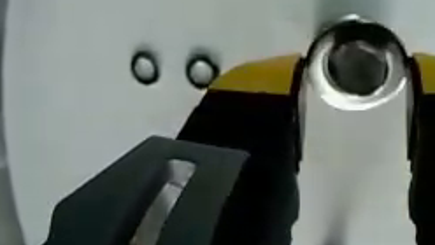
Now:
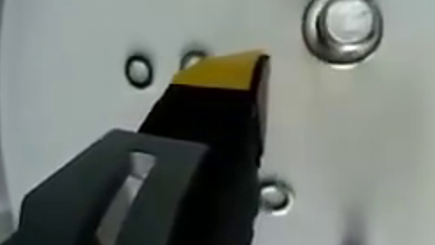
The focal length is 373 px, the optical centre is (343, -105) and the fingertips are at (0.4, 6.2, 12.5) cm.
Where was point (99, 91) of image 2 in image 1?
[105, 87]
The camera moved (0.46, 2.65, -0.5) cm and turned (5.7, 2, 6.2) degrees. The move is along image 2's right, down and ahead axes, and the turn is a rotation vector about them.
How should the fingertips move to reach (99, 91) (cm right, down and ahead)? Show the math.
Match in image 1: (105, 87)
Lens distortion: too large to triangulate
Depth by eye ≈ 15.0 cm
Right of the camera ≈ -13.4 cm
Down from the camera ≈ 10.8 cm
From the fingertips = (right, down, depth) - fingertips = (-13.4, 10.8, 15.0) - (0.4, 6.2, 12.5) = (-13.8, 4.6, 2.5) cm
Is that point where the fingertips would close? no
